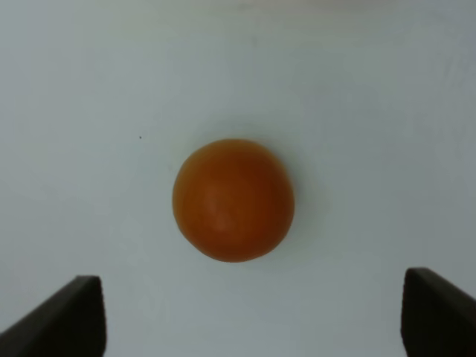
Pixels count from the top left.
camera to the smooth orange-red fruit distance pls 22.4 centimeters.
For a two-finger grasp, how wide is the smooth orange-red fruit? 6.6 centimeters.
